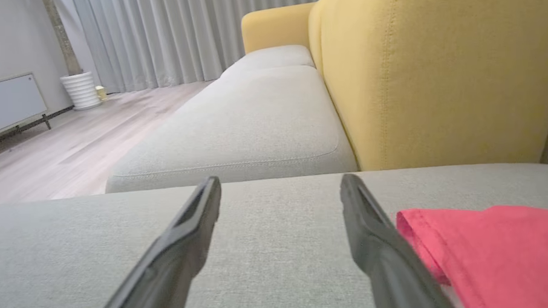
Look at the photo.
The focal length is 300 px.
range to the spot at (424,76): 46.5 cm
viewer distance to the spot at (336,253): 27.6 cm
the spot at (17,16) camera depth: 276.2 cm
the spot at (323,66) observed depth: 145.6 cm
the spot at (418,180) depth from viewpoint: 39.4 cm
